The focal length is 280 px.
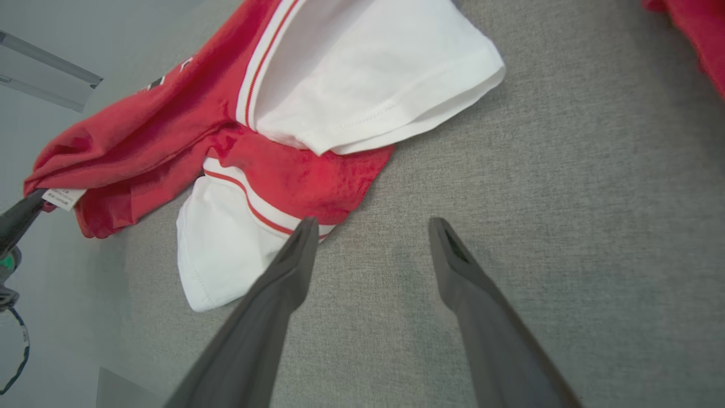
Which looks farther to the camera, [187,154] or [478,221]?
[187,154]

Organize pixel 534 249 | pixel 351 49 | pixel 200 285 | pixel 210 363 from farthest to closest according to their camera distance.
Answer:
pixel 200 285 > pixel 351 49 > pixel 534 249 > pixel 210 363

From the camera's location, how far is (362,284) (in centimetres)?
15.8

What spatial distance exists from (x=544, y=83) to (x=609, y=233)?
7.3cm

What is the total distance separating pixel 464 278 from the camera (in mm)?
76

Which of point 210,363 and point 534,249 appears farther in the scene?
point 534,249

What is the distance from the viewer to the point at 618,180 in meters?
0.112

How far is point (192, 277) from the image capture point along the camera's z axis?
0.190 m

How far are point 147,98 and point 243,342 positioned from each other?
19.8cm

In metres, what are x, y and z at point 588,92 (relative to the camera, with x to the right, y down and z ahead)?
(0.101, -0.049, 0.121)

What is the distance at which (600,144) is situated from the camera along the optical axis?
0.383 ft

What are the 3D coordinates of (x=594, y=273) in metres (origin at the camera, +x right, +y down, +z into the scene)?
(0.096, 0.030, 0.113)

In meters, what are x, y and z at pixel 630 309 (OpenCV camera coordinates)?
(0.107, 0.042, 0.106)

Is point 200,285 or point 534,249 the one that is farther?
point 200,285

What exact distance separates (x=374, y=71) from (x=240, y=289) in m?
0.156

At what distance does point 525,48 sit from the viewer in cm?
13.6

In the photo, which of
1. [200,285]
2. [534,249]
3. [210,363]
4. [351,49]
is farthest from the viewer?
[200,285]

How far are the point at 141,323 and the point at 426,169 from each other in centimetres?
30.9

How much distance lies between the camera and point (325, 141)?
0.142m

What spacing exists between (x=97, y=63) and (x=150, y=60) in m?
0.731

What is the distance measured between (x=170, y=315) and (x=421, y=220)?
0.789 ft

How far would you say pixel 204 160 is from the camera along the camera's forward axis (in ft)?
0.675

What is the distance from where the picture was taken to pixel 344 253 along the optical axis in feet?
0.542
